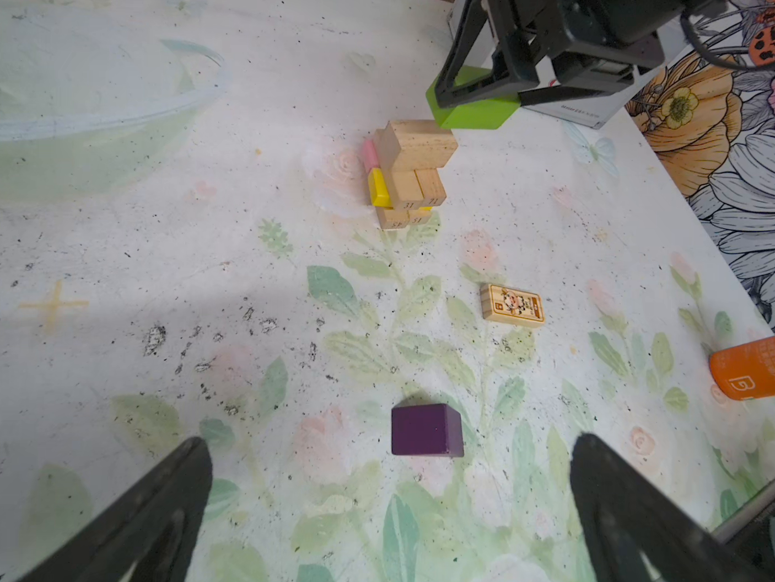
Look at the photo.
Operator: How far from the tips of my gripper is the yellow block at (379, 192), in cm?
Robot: Roughly 25.5 centimetres.
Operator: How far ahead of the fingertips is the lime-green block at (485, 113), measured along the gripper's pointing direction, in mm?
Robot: Roughly 221 millimetres.
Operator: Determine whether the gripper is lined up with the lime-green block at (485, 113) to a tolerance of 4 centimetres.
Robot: No.
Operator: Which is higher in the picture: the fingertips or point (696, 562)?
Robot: The fingertips.
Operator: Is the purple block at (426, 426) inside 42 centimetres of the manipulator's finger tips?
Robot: Yes.
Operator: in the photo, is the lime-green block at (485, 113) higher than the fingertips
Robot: Yes.
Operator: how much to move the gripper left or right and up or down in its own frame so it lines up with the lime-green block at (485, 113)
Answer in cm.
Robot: 7.0 centimetres to the right, 4.7 centimetres up.
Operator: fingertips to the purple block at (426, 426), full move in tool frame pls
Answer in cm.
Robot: 2.5 centimetres to the right, 13.3 centimetres down, 11.8 centimetres forward.
